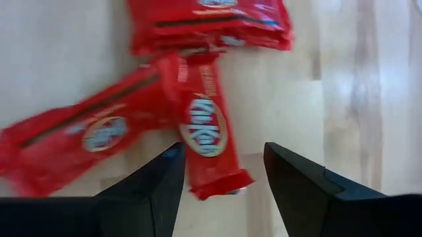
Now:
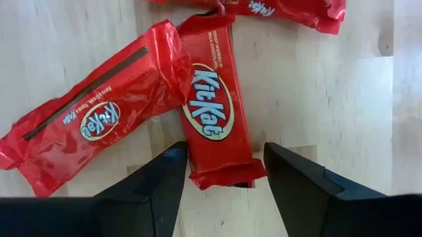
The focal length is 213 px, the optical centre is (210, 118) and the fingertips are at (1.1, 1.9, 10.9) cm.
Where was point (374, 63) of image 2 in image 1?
[309, 85]
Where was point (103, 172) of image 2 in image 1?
[85, 184]
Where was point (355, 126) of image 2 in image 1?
[296, 135]
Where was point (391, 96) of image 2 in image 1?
[322, 111]
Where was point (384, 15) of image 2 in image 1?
[314, 49]
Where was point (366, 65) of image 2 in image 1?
[304, 86]
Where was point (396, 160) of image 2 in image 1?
[327, 163]
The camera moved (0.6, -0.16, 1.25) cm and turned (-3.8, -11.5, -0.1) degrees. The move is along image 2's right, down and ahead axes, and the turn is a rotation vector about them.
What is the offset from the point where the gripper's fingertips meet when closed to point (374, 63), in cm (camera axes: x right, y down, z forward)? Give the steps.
In image 1: (309, 85)
Lens distortion: small
Corrected for the turn = (309, 85) rotated by (3.8, 11.5, 0.1) degrees = (369, 65)
Shift in x = 369 - 374 = -5 px, too small to triangulate
Depth by eye: about 9.9 cm
Right of the camera = (x - centre x) * depth / focal length = (374 - 210) * 9.9 / 213 = 7.6 cm
Down from the camera = (y - centre y) * depth / focal length = (63 - 118) * 9.9 / 213 = -2.6 cm
Offset = (right, down, depth) - fingertips = (7.6, -2.6, 9.9) - (1.1, 1.9, 10.9) = (6.5, -4.5, -1.0) cm
If I closed now, would that point be between the fingertips? no
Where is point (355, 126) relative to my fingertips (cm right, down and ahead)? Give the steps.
In image 1: (296, 135)
Lens distortion: small
Corrected for the turn = (296, 135) rotated by (3.8, 11.5, 0.1) degrees = (350, 122)
Shift in x = 350 - 355 = -5 px, too small to triangulate
Depth by eye: about 10.3 cm
Right of the camera = (x - centre x) * depth / focal length = (355 - 210) * 10.3 / 213 = 7.0 cm
Down from the camera = (y - centre y) * depth / focal length = (126 - 118) * 10.3 / 213 = 0.4 cm
Offset = (right, down, depth) - fingertips = (7.0, 0.4, 10.3) - (1.1, 1.9, 10.9) = (5.9, -1.5, -0.6) cm
If I closed now, would that point be between the fingertips? no
